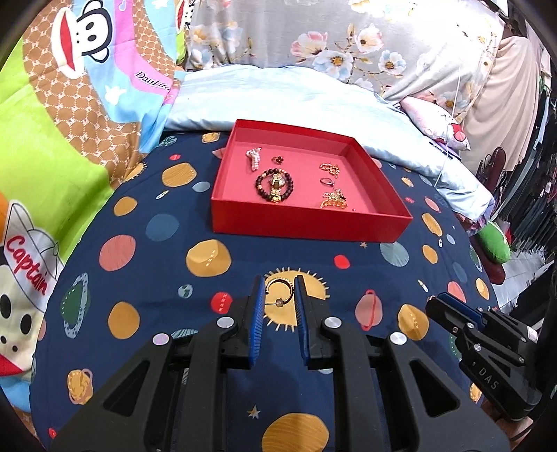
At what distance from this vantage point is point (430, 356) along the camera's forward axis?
0.161 meters

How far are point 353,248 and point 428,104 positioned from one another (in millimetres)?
1177

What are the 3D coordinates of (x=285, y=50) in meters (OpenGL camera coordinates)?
(0.037, 0.920, -0.841)

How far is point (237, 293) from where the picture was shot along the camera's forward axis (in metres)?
0.187

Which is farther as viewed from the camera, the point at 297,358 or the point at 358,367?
the point at 297,358

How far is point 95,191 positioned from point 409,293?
0.435 meters

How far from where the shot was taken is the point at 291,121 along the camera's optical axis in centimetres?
43.3

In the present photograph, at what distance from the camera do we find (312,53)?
85.0 centimetres

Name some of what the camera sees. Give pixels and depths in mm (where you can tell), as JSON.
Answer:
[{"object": "cartoon monkey blanket", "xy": [69, 115]}, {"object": "light blue quilt", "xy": [279, 94], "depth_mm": 598}, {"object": "floral cloth", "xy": [313, 35]}, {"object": "gold hoop earring", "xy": [279, 282]}, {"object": "dark bead bracelet", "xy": [274, 184]}, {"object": "red clover stud", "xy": [278, 159], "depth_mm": 351}]

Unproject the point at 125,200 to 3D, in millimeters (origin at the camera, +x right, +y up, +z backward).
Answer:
(-212, 35, -238)

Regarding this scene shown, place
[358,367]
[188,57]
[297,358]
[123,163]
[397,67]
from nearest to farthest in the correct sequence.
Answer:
[358,367] < [297,358] < [123,163] < [188,57] < [397,67]

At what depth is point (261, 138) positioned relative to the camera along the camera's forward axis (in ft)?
1.264

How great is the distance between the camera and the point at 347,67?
0.899 m

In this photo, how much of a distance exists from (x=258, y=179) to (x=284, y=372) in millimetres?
244

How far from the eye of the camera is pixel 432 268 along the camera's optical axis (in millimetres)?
252

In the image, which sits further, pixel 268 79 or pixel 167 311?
pixel 268 79

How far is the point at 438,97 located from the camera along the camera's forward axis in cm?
84.9

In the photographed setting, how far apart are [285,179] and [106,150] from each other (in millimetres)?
299
